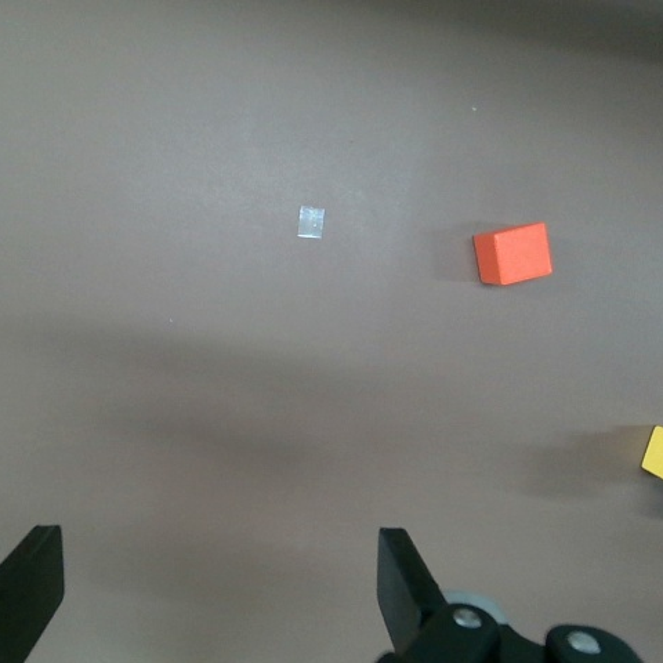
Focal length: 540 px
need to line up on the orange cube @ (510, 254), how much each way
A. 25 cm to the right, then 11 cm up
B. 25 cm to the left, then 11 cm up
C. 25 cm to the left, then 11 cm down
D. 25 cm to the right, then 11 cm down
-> A
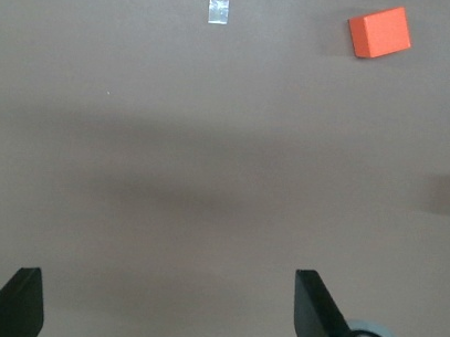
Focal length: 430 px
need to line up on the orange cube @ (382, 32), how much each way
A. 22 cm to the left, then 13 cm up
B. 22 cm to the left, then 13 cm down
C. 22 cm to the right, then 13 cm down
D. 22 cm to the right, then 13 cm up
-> D
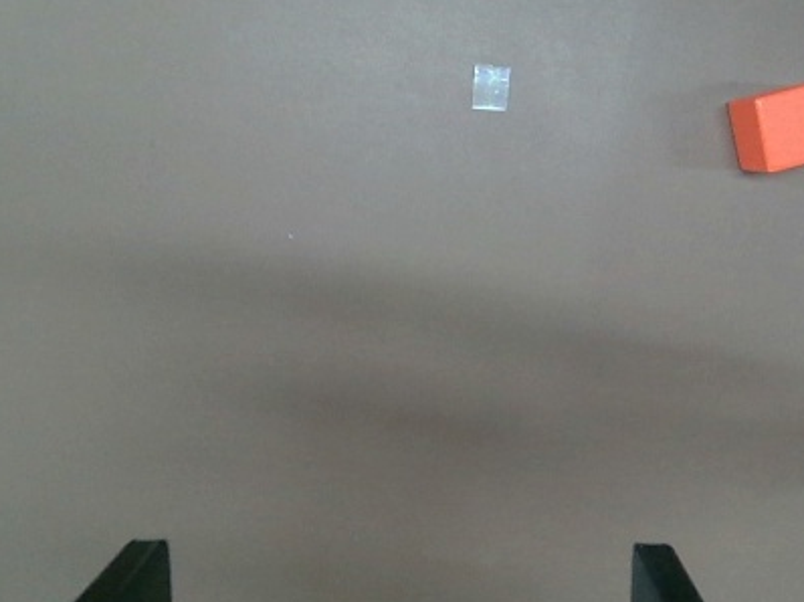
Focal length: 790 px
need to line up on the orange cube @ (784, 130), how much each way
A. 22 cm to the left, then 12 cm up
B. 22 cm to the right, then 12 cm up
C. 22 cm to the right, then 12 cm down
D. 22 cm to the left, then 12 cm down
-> B
